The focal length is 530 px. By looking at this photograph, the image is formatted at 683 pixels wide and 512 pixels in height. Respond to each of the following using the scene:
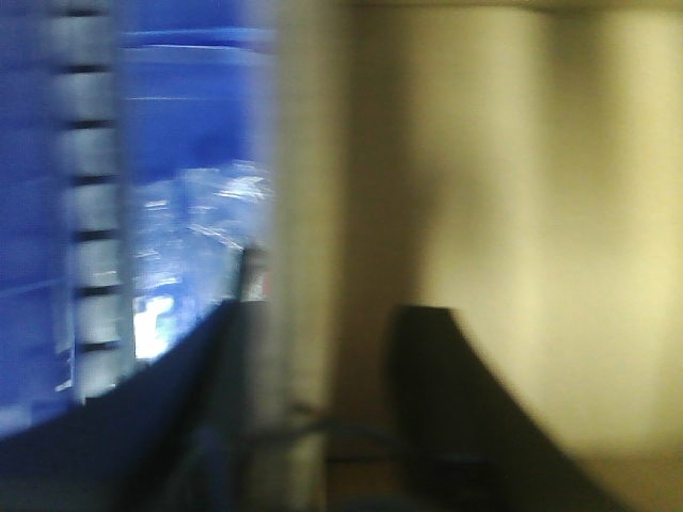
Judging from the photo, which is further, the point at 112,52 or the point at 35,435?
the point at 112,52

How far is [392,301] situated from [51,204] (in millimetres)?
202

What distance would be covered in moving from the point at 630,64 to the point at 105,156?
30.2 cm

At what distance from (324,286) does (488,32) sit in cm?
16.3

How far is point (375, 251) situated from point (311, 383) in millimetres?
71

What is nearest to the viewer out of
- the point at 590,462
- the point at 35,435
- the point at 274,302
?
the point at 35,435

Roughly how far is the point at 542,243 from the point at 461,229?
48 mm

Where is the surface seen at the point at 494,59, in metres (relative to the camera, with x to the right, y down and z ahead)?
(0.089, -0.093, 0.285)

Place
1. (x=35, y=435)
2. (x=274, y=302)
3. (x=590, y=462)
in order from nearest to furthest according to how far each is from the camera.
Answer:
(x=35, y=435) → (x=274, y=302) → (x=590, y=462)

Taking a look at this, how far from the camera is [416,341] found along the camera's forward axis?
10.1 cm

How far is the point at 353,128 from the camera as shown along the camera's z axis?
0.851ft

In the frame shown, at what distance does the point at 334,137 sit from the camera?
255 millimetres

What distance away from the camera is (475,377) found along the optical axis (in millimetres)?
88

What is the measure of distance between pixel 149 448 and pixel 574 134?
288mm

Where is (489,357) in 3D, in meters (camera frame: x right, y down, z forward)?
(0.084, 0.066, 0.279)

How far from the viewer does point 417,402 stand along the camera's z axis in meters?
0.09

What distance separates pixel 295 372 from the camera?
223 mm

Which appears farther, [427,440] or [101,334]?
[101,334]

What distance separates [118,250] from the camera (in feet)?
1.01

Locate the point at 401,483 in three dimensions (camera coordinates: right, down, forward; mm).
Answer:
(12, 42, 89)

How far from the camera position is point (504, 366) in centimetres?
28.2

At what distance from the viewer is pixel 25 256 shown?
0.30 metres

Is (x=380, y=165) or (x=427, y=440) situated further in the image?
(x=380, y=165)
